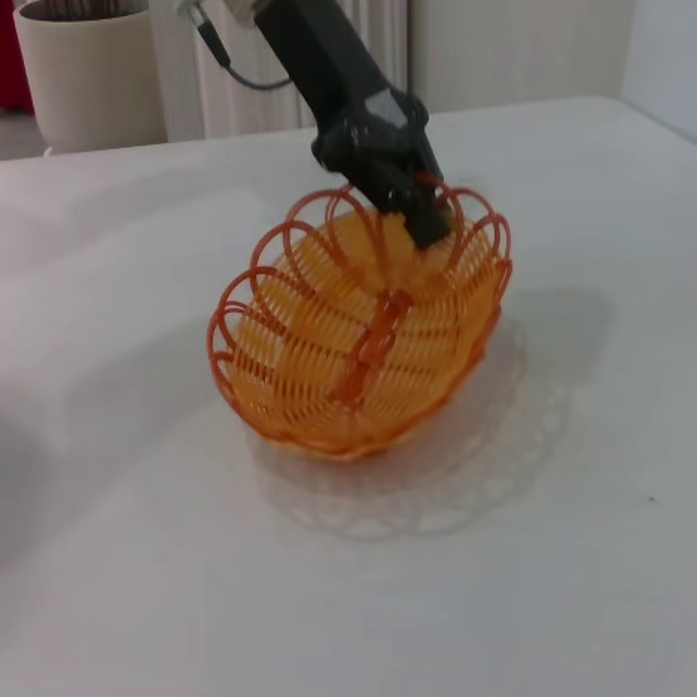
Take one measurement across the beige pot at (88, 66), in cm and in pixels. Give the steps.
Actual size ≈ 29.7 cm
Opposite edges: (27, 76), (155, 60)
Size in pixels = sqrt((155 - 27)^2 + (76 - 60)^2) = 129 px
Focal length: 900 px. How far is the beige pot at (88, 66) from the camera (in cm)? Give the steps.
Depth = focal length * actual size / size in pixels = 900 * 29.7 / 129 = 207.2 cm
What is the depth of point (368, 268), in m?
0.458
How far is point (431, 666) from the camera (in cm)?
30.5
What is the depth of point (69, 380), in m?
0.458
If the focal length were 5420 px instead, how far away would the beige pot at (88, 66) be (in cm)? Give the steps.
Depth = focal length * actual size / size in pixels = 5420 * 29.7 / 129 = 1247.9 cm
